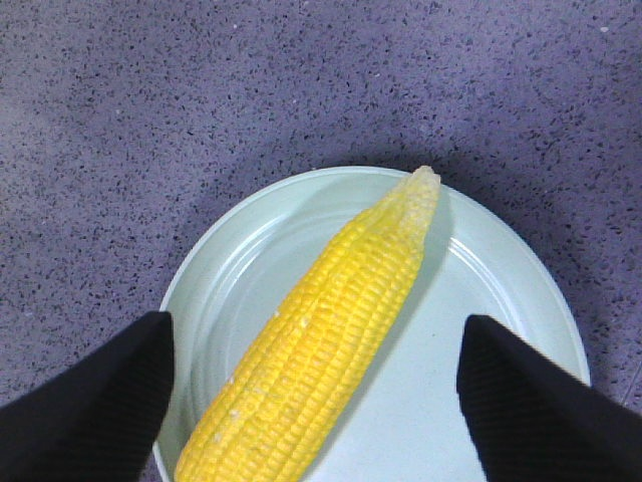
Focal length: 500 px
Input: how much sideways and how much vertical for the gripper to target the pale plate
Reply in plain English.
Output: To point right at the pale plate, I need to shift 3.6 centimetres right and 9.4 centimetres down.
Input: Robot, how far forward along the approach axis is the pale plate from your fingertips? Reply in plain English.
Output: Depth-wise, along the approach, the pale plate lies in front of the fingers by 7.3 centimetres.
